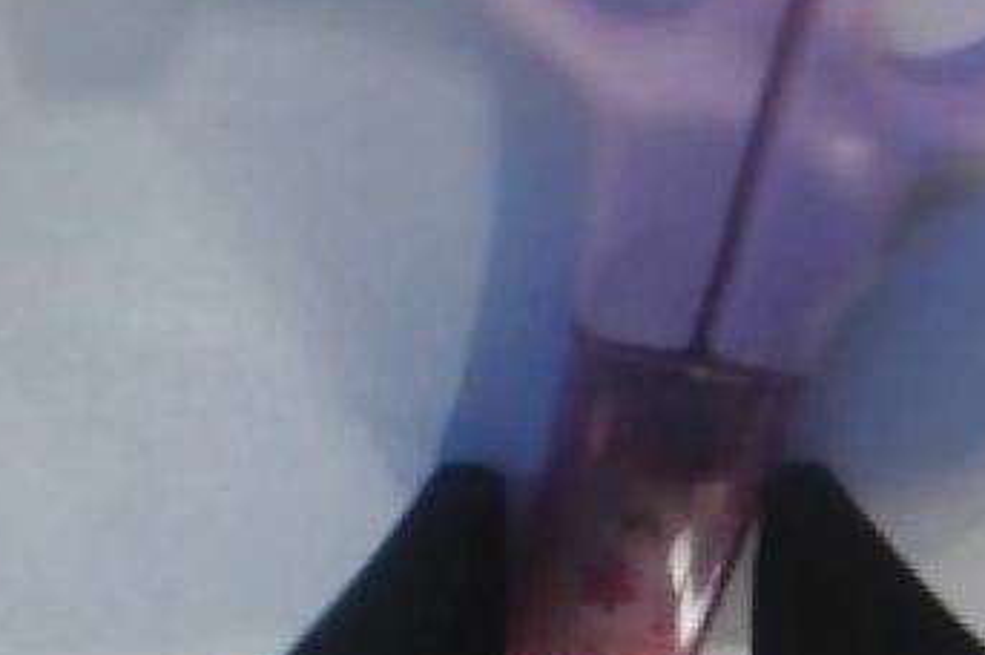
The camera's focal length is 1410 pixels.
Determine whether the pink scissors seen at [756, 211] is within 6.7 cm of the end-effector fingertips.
yes
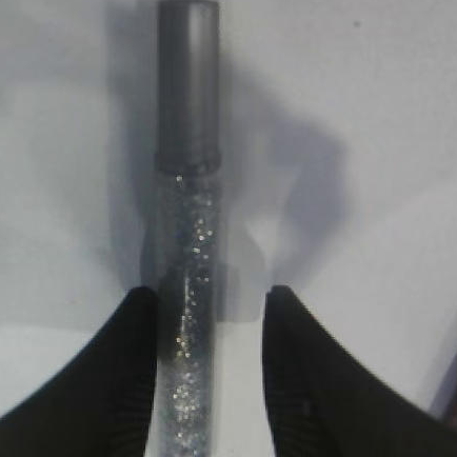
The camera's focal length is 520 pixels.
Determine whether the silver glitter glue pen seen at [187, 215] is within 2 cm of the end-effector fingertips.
no
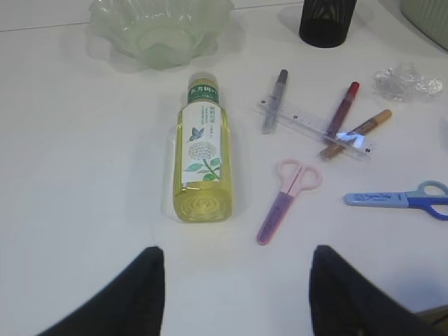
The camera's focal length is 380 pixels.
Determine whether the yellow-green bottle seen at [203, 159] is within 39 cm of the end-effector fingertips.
yes
